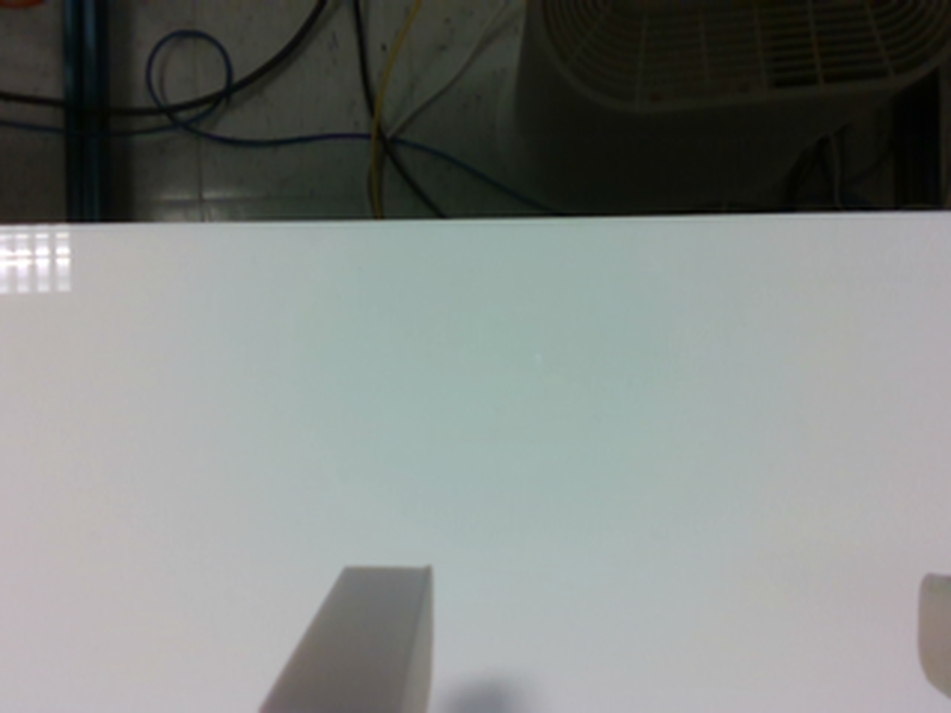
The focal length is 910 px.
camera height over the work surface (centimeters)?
32.0
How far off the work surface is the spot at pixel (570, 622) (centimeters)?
0.0
